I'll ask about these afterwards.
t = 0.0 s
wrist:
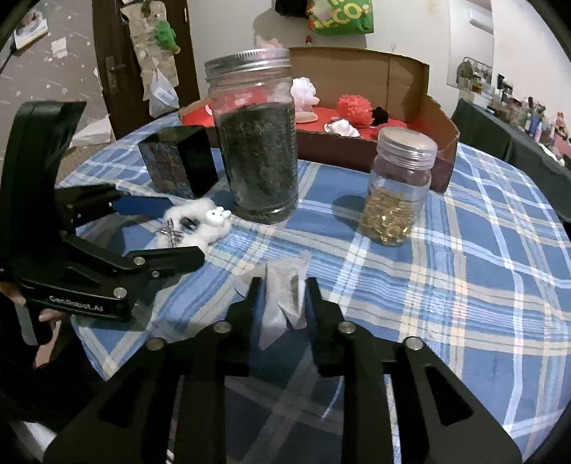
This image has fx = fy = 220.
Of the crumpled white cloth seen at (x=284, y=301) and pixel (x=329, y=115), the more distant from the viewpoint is pixel (x=329, y=115).
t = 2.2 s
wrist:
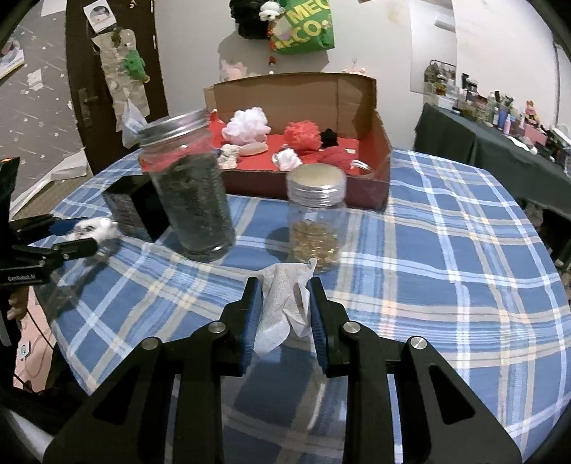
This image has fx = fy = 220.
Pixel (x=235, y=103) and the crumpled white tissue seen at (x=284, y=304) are 18.7 inches apart.
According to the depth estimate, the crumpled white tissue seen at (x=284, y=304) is 4.6 inches from the camera.
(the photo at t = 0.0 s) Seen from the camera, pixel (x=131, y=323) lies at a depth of 4.5 inches.
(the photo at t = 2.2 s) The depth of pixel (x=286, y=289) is 4.9 inches.
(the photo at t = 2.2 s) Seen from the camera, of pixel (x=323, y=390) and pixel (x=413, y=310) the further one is pixel (x=413, y=310).
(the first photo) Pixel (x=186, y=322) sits 4.6 inches from the camera.
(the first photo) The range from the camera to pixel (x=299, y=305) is 4.7 inches.
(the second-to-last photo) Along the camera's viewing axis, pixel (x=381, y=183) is 5.2 inches out.
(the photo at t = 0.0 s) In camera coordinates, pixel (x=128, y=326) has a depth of 4.4 inches.
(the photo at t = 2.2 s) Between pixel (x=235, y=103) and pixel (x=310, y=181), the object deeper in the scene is pixel (x=235, y=103).
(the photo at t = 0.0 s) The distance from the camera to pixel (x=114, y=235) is 6.9 inches.
